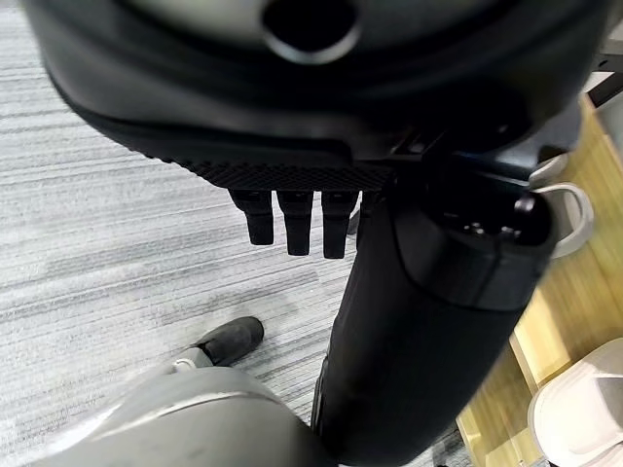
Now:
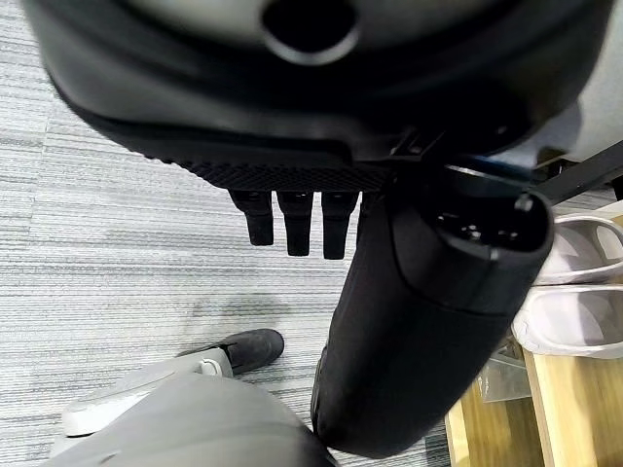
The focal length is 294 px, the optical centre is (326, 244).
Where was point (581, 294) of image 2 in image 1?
hidden
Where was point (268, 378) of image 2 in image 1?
[257, 363]
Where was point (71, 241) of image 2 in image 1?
[13, 284]
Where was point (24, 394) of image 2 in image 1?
[16, 444]
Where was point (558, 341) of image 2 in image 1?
hidden
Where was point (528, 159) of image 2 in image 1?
on the gripper
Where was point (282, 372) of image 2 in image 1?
[270, 353]
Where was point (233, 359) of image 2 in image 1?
[214, 356]
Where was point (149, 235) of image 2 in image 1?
[93, 257]
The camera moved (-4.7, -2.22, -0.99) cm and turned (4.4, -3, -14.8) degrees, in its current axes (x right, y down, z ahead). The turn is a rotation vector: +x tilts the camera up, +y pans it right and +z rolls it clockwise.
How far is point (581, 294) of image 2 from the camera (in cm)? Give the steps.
Match in image 1: hidden, so can't triangulate
Depth by eye ≈ 31.1 cm
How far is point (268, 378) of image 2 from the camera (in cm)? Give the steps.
Match in image 1: (257, 363)
Lens distortion: small
With the camera's turn undone = (257, 363) rotated by (-4.4, 3, 14.8) degrees = (240, 368)
Disparity in x = 240 - 268 = -28 px
Pixels from centre = 240 - 326 = -86 px
Depth = (focal length · move right - pixels from centre · move ahead) / disparity = (294 · (-4.7) - (-86) · (-0.99)) / (-28) = (-1381.8 - 85.14) / (-28) = -1466.94 / (-28) = 52.4 cm
